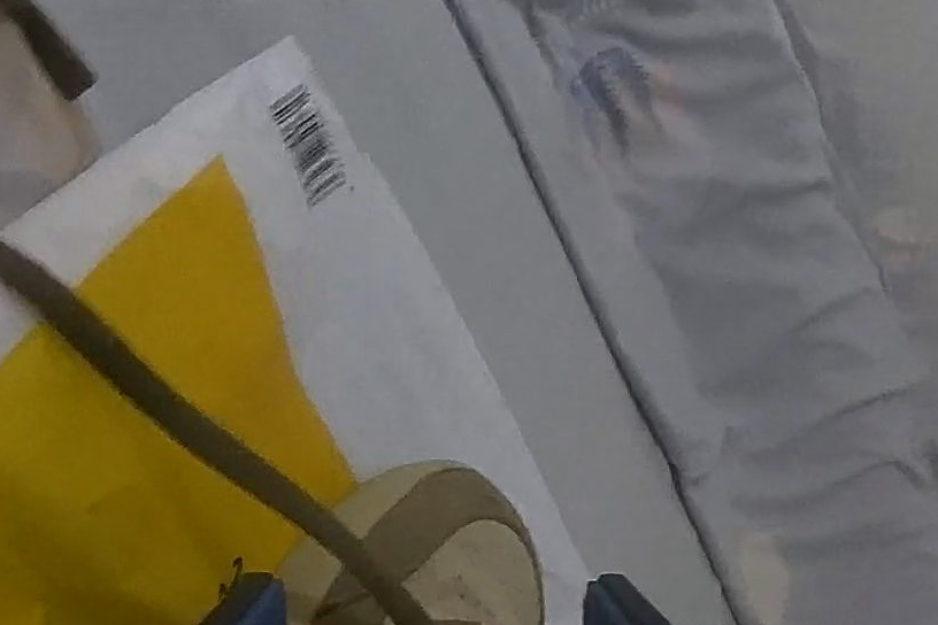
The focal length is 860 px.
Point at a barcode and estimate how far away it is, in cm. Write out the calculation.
Pixel: (300, 123)
Endpoints: (288, 92), (329, 195)
Size in pixels = √((329 - 288)² + (195 - 92)²) = 111 px
Real size ≈ 3.3 cm
Distance = focal length × real size / size in pixels = 860 × 3.3 / 111 = 25.6 cm
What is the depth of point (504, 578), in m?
0.231
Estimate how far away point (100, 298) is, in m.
0.153
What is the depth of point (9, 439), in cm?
12.8
